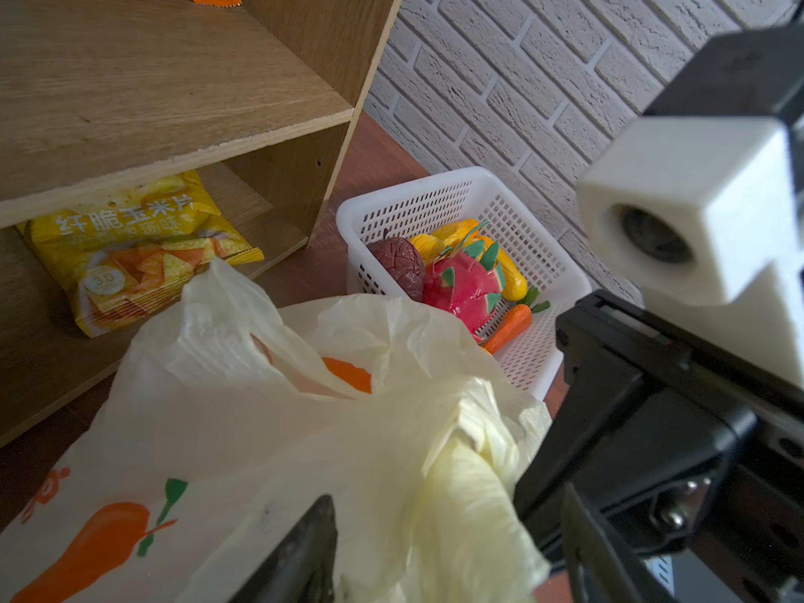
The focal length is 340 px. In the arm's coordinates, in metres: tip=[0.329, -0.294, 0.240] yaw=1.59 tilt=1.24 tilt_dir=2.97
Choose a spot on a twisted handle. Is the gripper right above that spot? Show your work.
Twisted handle: pixel (463, 501)
Going straight down, the gripper lands at: (376, 546)
Offset right in the image ≈ 0.004 m
Offset up in the image ≈ 0.003 m
Image right, in the arm's axes = (cos(yaw), sin(yaw)) = (cos(1.59), sin(1.59)) = (-0.019, 1.000)
Image up, in the arm's axes = (-sin(yaw), cos(yaw)) = (-1.000, -0.019)
Move = offset right × image right + offset up × image up = 0.004 × (-0.019, 1.000) + 0.003 × (-1.000, -0.019) = (-0.003, 0.004) m
Target = tip + move = (0.329, -0.294) + (-0.003, 0.004) = (0.326, -0.290) m
Length of the move = √((-0.003)² + 0.004²) = 0.005 m
Lined up (within 0.02 m)? 0.005 < 0.02, so yes
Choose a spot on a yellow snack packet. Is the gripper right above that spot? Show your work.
Yellow snack packet: pixel (133, 249)
Going straight down, the gripper lands at: (376, 546)
Offset right in the image ≈ -0.179 m
Offset up in the image ≈ 0.183 m
Image right, in the arm's axes = (cos(yaw), sin(yaw)) = (cos(1.59), sin(1.59)) = (-0.019, 1.000)
Image up, in the arm's axes = (-sin(yaw), cos(yaw)) = (-1.000, -0.019)
Move = offset right × image right + offset up × image up = -0.179 × (-0.019, 1.000) + 0.183 × (-1.000, -0.019) = (-0.180, -0.182) m
Target = tip + move = (0.329, -0.294) + (-0.180, -0.182) = (0.149, -0.476) m
Length of the move = √((-0.180)² + (-0.182)²) = 0.256 m
Lined up (within 0.02 m)? 0.256 ≥ 0.02, so no
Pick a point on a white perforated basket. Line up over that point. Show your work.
White perforated basket: pixel (420, 199)
Going straight down, the gripper lands at: (376, 546)
Offset right in the image ≈ 0.034 m
Offset up in the image ≈ 0.362 m
Image right, in the arm's axes = (cos(yaw), sin(yaw)) = (cos(1.59), sin(1.59)) = (-0.019, 1.000)
Image up, in the arm's axes = (-sin(yaw), cos(yaw)) = (-1.000, -0.019)
Move = offset right × image right + offset up × image up = 0.034 × (-0.019, 1.000) + 0.362 × (-1.000, -0.019) = (-0.363, 0.027) m
Target = tip + move = (0.329, -0.294) + (-0.363, 0.027) = (-0.034, -0.267) m
Length of the move = √((-0.363)² + 0.027²) = 0.364 m
Already lined up (within 0.02 m)? 0.364 ≥ 0.02, so no
